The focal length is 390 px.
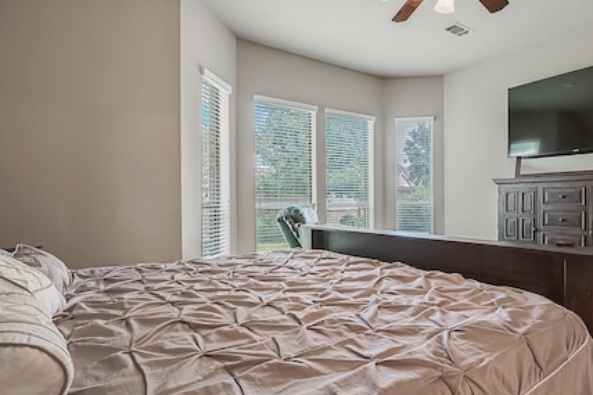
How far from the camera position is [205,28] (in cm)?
385

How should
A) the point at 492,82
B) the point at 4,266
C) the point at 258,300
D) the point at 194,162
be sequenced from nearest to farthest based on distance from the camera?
the point at 4,266 → the point at 258,300 → the point at 194,162 → the point at 492,82

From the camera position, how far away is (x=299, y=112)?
4964 millimetres

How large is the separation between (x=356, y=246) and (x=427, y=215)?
3.36m

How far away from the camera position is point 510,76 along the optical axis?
176 inches

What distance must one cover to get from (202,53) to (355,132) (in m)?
2.41

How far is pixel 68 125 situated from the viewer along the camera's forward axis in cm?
313

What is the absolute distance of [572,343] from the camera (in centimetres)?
103

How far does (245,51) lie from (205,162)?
4.89 feet

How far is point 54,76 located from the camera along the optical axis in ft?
10.2

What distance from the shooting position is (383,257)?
2.22 meters

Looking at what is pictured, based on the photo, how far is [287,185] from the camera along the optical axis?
486cm

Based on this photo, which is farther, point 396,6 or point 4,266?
point 396,6

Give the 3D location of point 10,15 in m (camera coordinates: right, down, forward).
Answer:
(-1.97, -1.27, 3.04)

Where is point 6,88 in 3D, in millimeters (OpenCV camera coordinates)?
(-1984, -760, 3018)

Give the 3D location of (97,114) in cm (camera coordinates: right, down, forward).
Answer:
(-147, -63, 319)

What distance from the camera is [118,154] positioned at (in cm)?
323

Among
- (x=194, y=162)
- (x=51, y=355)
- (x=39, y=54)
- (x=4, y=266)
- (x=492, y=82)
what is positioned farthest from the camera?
(x=492, y=82)

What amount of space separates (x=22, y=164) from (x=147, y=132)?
0.84 metres

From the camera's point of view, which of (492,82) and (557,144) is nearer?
(557,144)

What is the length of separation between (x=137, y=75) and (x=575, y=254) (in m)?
3.23

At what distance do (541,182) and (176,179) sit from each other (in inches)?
137

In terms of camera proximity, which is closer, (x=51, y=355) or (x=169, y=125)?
(x=51, y=355)
